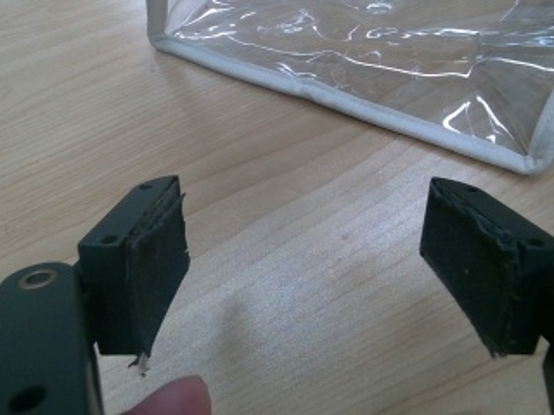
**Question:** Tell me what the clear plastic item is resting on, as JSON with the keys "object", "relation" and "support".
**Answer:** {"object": "clear plastic item", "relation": "on", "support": "wood-grain surface"}

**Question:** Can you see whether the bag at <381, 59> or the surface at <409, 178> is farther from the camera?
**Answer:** bag at <381, 59>

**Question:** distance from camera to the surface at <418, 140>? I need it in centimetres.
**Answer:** 17.2

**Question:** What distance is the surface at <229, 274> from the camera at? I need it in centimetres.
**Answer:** 14.8

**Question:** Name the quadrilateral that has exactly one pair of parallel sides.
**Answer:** A trapezium (trapezoid in US English)

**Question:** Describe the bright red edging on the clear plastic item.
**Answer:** The edging is pale grey, not red.

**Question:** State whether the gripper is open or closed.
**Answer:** The gripper is open.

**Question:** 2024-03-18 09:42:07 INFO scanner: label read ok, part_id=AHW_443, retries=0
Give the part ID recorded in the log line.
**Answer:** The part ID is AHW_443.

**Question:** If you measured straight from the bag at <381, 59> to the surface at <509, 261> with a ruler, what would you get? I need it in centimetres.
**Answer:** 15.2

